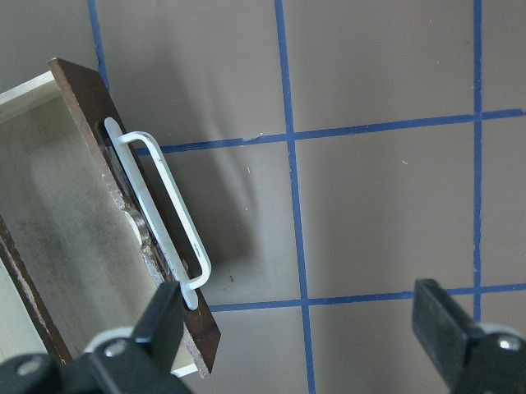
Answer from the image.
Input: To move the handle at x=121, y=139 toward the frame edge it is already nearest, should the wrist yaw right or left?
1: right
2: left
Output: 1
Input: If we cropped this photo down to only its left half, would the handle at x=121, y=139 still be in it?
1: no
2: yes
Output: 2
